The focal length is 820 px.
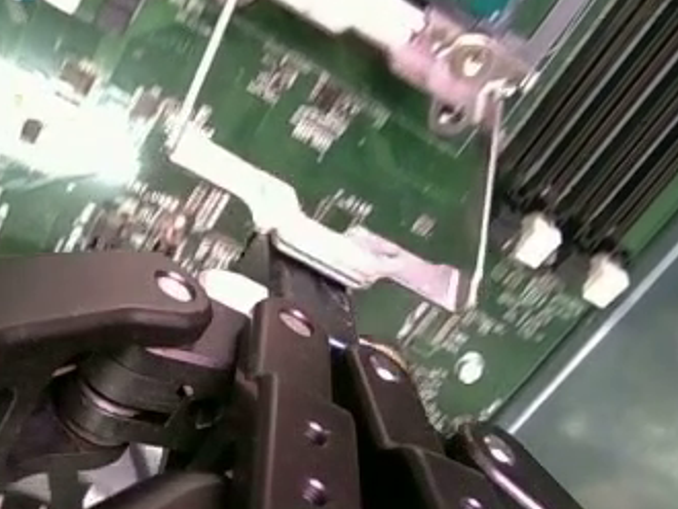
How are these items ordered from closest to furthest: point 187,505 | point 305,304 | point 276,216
point 187,505, point 305,304, point 276,216

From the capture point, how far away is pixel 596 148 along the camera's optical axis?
0.650 feet

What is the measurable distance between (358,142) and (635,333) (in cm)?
8.1

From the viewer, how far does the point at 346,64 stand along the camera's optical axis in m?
0.186

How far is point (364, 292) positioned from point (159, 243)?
0.053 meters

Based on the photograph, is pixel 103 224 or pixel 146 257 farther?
pixel 103 224

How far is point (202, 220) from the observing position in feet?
0.647

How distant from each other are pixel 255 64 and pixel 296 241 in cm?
5.0

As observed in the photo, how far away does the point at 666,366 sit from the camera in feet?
0.629

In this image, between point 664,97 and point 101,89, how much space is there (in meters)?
0.125

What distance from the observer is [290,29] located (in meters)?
0.181

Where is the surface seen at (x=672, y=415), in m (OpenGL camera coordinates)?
(0.071, -0.035, -0.183)

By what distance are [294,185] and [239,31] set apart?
37 millimetres

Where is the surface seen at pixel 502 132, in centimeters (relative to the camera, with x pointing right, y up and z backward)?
(3.7, 2.8, -19.7)

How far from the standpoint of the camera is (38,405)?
103mm

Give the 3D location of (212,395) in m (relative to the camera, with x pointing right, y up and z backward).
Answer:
(-0.018, -0.020, -0.112)

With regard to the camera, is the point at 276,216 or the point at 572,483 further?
the point at 572,483

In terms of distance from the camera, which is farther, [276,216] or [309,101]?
[309,101]

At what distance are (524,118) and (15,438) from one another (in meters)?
0.139

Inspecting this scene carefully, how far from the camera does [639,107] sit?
0.646 ft

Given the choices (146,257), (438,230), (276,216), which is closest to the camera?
(146,257)

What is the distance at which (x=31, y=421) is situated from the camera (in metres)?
0.100

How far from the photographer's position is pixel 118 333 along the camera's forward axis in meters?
0.100
